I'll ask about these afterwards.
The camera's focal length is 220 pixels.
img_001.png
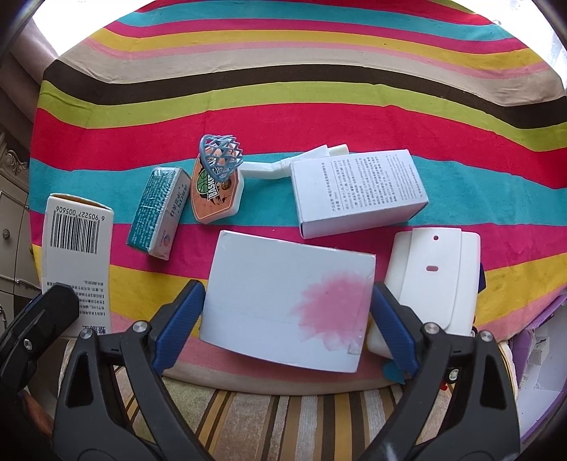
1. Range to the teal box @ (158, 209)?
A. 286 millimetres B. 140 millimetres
B
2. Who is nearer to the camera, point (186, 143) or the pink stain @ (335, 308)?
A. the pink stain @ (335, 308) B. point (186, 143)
A
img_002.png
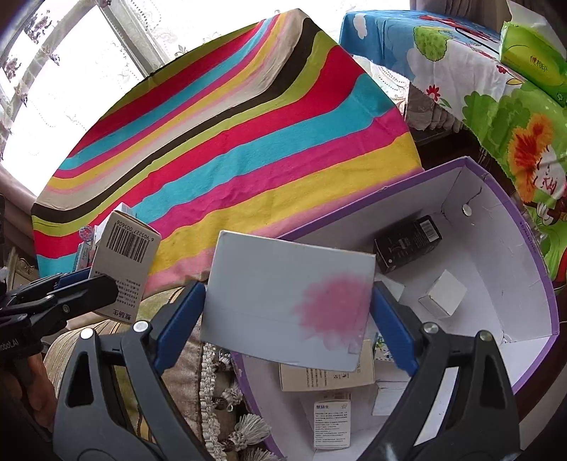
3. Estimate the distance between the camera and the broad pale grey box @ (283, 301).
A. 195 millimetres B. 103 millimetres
B
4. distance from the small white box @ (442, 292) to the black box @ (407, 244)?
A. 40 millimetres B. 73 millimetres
B
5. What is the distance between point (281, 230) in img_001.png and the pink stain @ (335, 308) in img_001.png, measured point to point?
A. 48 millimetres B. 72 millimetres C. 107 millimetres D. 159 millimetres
B
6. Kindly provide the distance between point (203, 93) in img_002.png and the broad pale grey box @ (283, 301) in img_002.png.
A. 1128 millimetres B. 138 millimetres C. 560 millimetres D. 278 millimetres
C
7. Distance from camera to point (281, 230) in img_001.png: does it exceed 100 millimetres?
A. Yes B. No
A
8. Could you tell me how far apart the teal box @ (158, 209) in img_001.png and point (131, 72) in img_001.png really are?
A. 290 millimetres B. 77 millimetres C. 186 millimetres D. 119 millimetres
A
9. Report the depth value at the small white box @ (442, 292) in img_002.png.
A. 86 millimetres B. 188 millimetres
B
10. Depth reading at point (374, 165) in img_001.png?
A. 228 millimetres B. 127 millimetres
B
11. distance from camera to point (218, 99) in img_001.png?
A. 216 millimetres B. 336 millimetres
A
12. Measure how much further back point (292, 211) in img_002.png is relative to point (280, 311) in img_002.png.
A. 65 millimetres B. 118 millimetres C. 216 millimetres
B
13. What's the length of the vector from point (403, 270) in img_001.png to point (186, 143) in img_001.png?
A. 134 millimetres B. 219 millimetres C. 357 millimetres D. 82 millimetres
B
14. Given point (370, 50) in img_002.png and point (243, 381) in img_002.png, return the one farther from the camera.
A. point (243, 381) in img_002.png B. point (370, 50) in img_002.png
B
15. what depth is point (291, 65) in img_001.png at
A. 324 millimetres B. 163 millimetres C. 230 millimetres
C
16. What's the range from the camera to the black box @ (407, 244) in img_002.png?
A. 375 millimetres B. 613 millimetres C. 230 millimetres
C
